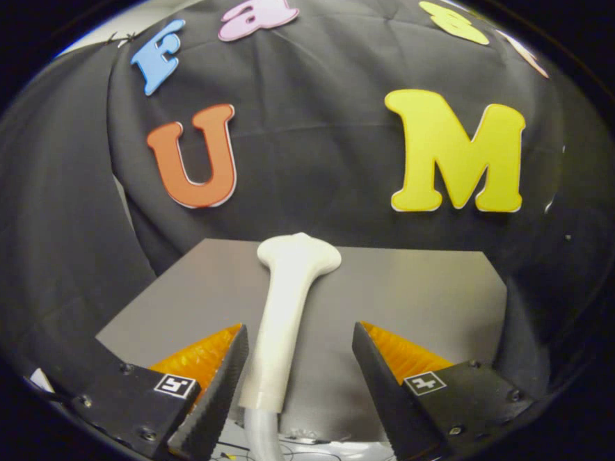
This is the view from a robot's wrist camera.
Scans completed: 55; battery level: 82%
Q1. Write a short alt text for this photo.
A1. A gripper reaches toward a white wand-like object on a grey surface, with colourful letters on a black cloth behind it.

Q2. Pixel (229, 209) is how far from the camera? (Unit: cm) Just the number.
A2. 50

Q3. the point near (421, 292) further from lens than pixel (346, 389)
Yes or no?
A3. yes

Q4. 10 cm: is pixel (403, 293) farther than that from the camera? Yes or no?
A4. yes

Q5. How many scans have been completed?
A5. 55 scans

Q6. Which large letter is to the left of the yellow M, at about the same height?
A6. The orange U

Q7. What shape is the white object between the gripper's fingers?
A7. It has a long, straight handle that flares out into a wider, rounded head.

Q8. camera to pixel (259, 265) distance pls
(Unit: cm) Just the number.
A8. 29

